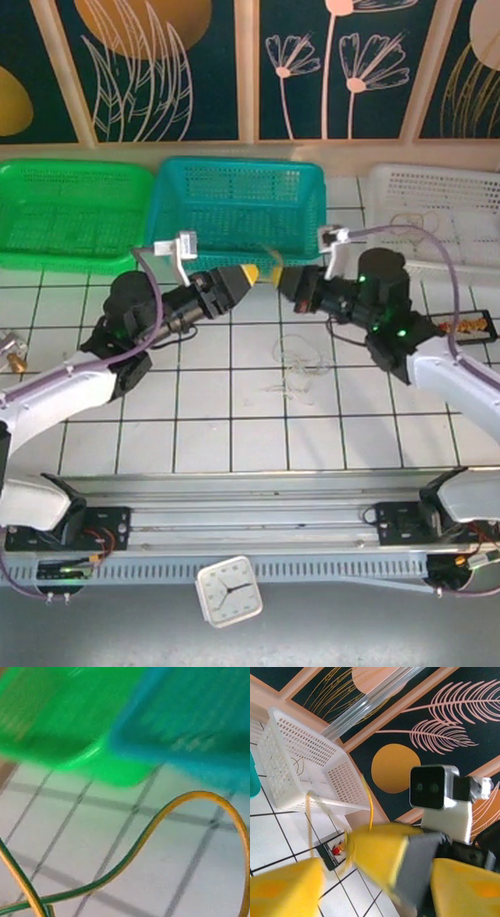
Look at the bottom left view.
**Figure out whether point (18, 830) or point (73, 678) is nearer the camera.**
point (18, 830)

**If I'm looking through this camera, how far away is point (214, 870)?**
0.39 meters

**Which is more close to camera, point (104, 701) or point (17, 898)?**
point (17, 898)

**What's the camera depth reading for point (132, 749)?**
0.37 meters

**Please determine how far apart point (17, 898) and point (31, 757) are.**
0.17 meters

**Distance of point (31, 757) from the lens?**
0.49 meters

